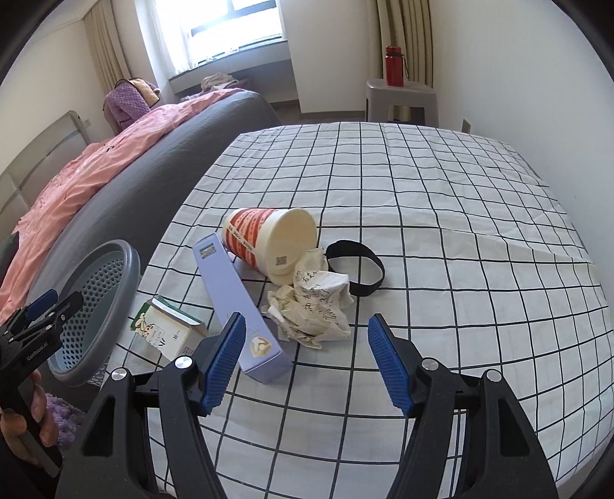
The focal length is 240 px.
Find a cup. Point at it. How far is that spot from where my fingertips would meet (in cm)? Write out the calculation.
Where the fingertips would meet: at (309, 322), depth ≈ 12.9 cm
Cup: at (267, 238), depth ≈ 18.5 cm
Forward = object depth - fingertip depth = 18.5 - 12.9 = 5.6 cm
Right of the fingertips ≈ -3.2 cm
Down from the fingertips ≈ -5.2 cm
Total distance = sqrt(forward^2 + right^2 + down^2) = sqrt(5.6^2 + (-3.2)^2 + (-5.2)^2) = 8.3 cm
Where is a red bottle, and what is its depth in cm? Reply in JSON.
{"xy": [397, 68], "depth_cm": 65.8}
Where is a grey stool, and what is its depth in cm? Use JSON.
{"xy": [382, 96], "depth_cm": 70.4}
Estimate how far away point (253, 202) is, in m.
0.326
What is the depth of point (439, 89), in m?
1.048
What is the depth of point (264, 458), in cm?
12.8
